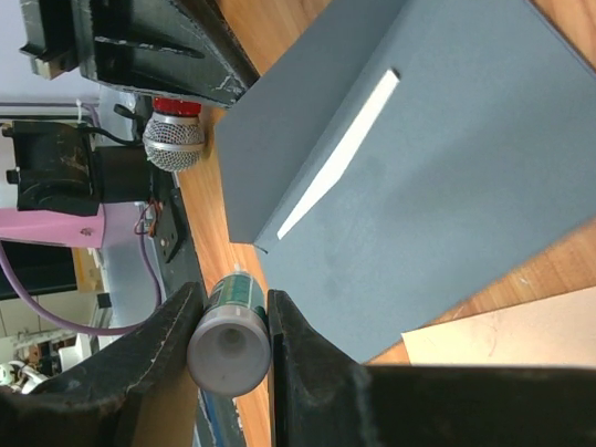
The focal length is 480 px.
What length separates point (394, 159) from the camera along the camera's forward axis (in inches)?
8.35

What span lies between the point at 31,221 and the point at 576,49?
869 millimetres

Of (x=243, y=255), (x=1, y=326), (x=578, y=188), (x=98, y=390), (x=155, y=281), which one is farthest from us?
(x=1, y=326)

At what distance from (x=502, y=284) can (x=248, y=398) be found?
25.8cm

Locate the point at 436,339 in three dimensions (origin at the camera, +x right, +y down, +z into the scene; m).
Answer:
(0.056, 0.048, 0.199)

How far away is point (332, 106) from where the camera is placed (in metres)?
0.239

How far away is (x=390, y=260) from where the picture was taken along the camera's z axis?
21.9 centimetres

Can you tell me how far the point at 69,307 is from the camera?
4.322 meters

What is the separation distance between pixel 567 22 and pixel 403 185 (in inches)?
3.23

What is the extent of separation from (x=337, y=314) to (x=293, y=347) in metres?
0.167

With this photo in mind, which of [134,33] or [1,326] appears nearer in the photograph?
[134,33]

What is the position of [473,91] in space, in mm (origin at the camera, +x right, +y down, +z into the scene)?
(62, -47, 176)

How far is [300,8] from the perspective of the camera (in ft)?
0.869

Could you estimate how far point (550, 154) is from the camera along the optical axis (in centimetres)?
15.5

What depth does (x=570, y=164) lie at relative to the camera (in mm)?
150

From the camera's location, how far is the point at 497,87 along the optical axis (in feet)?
0.553

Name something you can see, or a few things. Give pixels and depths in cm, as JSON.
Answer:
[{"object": "envelope", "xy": [476, 141], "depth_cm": 17.7}, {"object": "green-and-white glue stick", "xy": [229, 351], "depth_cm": 10.9}]
